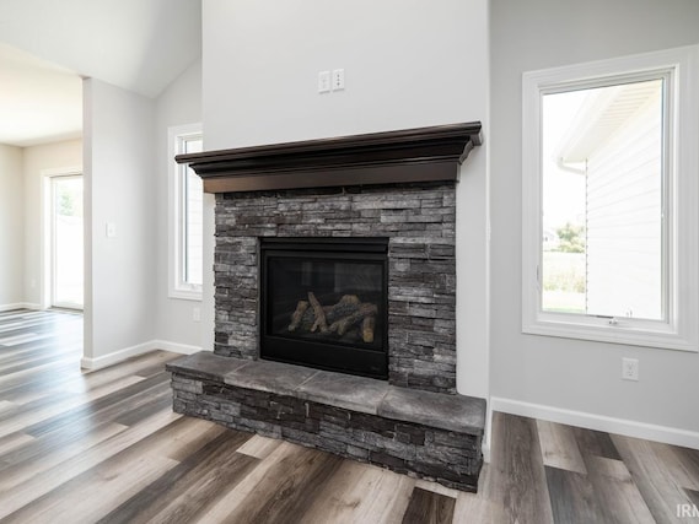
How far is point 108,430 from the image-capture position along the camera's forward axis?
85.5 inches

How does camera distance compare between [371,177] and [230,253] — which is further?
[230,253]

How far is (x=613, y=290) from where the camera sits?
2390 mm

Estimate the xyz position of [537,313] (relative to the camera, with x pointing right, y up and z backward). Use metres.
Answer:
(1.18, -0.32, -2.50)

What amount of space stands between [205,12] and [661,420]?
375 cm

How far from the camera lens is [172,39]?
322 cm

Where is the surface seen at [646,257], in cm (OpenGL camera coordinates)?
(171, 3, -232)

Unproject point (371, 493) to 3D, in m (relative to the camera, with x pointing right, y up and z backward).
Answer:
(0.09, -1.01, -1.71)

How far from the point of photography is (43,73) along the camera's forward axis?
3133 mm

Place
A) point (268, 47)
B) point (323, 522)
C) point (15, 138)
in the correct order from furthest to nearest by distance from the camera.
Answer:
point (15, 138) > point (268, 47) > point (323, 522)

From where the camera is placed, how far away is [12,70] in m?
3.10

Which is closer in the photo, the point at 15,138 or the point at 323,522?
the point at 323,522

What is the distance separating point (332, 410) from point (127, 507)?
0.96 metres

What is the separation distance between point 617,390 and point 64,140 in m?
6.97

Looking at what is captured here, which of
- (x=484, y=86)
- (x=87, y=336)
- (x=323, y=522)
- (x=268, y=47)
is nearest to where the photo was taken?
(x=323, y=522)

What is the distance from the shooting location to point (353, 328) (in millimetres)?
2362

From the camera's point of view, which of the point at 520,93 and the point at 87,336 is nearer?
the point at 520,93

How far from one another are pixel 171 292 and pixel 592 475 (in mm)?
3462

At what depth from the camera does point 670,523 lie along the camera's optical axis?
1.59 metres

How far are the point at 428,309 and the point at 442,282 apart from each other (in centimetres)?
16

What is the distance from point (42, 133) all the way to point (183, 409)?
190 inches

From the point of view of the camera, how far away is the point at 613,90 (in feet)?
7.75

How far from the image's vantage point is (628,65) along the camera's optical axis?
2.24 m
